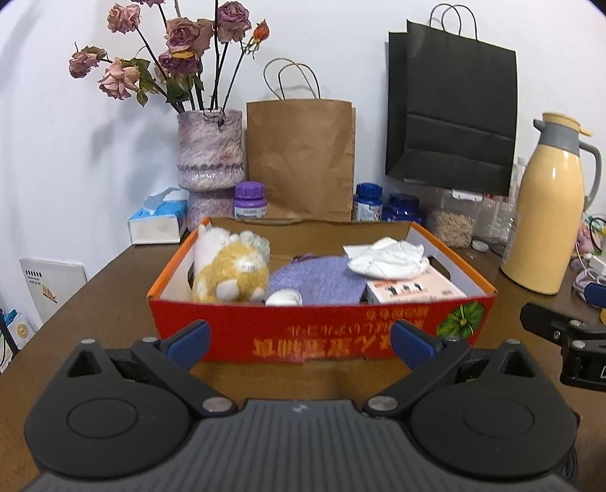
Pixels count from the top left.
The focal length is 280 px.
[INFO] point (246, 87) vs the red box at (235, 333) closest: The red box at (235, 333).
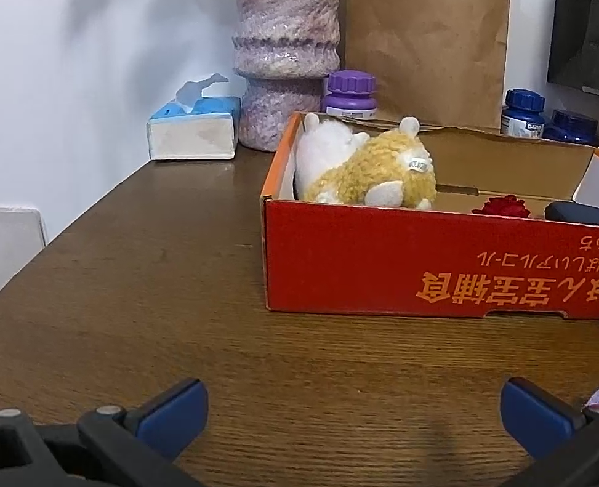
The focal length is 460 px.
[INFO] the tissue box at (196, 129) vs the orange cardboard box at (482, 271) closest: The orange cardboard box.
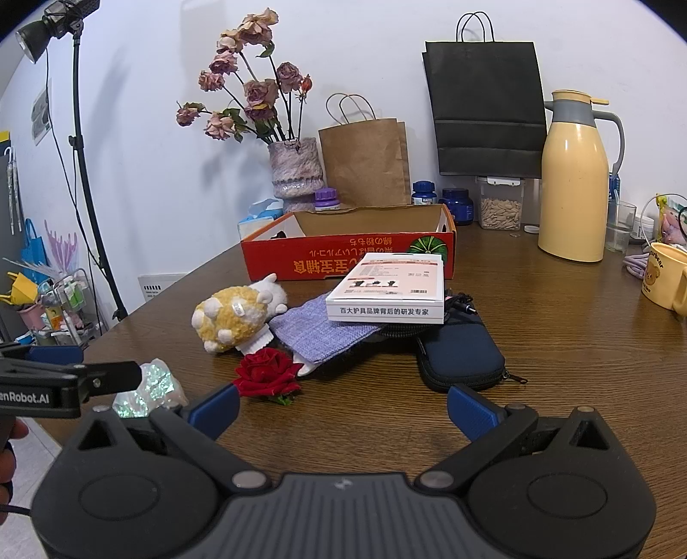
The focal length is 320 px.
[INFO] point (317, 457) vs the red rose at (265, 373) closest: Point (317, 457).
